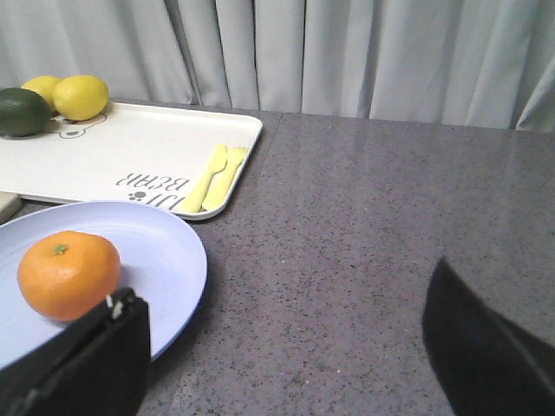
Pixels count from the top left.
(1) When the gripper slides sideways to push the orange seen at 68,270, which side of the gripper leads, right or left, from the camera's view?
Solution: left
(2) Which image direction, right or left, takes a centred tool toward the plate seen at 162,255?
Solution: left
